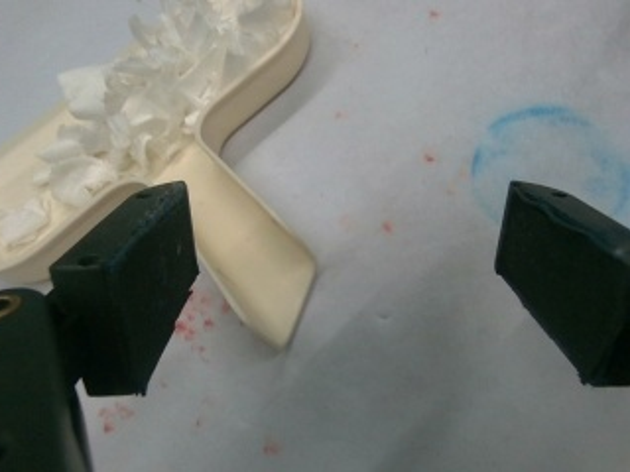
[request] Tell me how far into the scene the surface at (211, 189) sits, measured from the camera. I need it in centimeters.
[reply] Roughly 17.0 centimeters.
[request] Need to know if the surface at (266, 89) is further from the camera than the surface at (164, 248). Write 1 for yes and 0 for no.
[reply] 1
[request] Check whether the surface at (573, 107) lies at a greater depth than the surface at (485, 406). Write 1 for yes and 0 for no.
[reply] 1
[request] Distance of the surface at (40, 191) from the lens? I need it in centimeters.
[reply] Roughly 19.8 centimeters.
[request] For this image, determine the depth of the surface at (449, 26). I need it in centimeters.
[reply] Roughly 17.1 centimeters.
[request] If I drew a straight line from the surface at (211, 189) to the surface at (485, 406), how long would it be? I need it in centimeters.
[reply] Roughly 12.2 centimeters.
